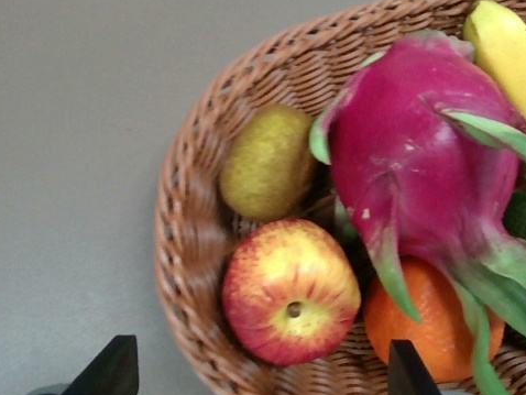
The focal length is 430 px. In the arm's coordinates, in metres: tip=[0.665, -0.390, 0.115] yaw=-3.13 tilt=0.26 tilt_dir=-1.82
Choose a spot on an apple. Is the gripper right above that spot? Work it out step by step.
Apple: at (291, 294)
Going straight down, the gripper lands at: (263, 345)
Gap right in the picture ≈ 0.012 m
Gap up in the picture ≈ 0.025 m
Picture right, in the arm's axes = (cos(yaw), sin(yaw)) = (cos(-3.13), sin(-3.13)) = (-1.000, -0.012)
Picture up, in the arm's axes = (-sin(yaw), cos(yaw)) = (0.012, -1.000)
Move = gap right · picture right + gap up · picture up = 0.012 · (-1.000, -0.012) + 0.025 · (0.012, -1.000) = (-0.012, -0.025) m
Goal = tip + move = (0.665, -0.390) + (-0.012, -0.025) = (0.653, -0.415) m
Length of the move = √((-0.012)² + (-0.025)²) = 0.028 m
Lined up (within 0.02 m)? 0.028 ≥ 0.02, so no
